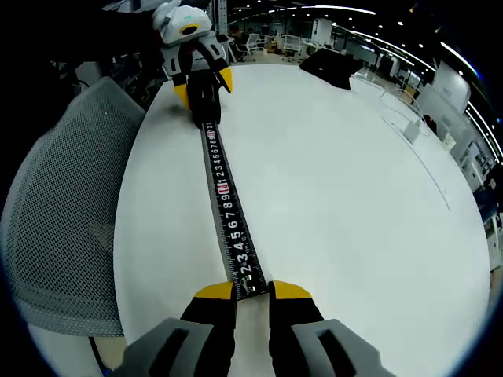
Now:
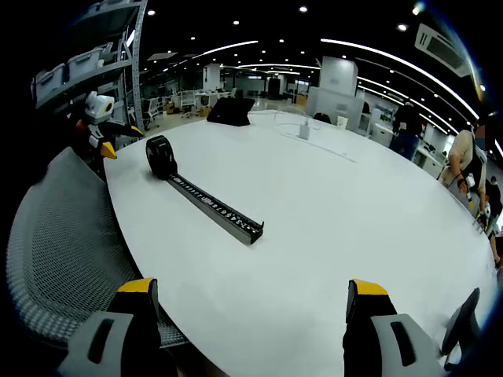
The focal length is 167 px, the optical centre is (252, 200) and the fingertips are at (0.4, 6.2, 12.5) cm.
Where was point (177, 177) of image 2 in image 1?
[213, 130]
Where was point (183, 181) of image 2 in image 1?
[216, 139]
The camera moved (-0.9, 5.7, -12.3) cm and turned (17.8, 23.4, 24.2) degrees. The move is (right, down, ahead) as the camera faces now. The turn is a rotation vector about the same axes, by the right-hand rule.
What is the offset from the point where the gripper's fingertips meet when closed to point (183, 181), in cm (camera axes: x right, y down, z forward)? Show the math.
Match in image 1: (216, 139)
Lens distortion: small
With the camera's turn undone = (216, 139) rotated by (-17.8, -23.4, -24.2) degrees = (123, 225)
Disparity in x = 123 - 183 = -60 px
Pixels from centre = 123 - 252 = -129 px
Depth = (focal length · move right - pixels from centre · move ahead) / disparity = (167 · (-0.9) - (-129) · (-12.3)) / (-60) = (-150.3 - 1586.7) / (-60) = -1737 / (-60) = 28.9 cm
Right of the camera ≈ -12.9 cm
Down from the camera ≈ -3.4 cm
From the fingertips = (right, down, depth) - fingertips = (-12.9, -3.4, 28.9) - (0.4, 6.2, 12.5) = (-13.3, -9.6, 16.4) cm
Would the fingertips close on that exact spot? no
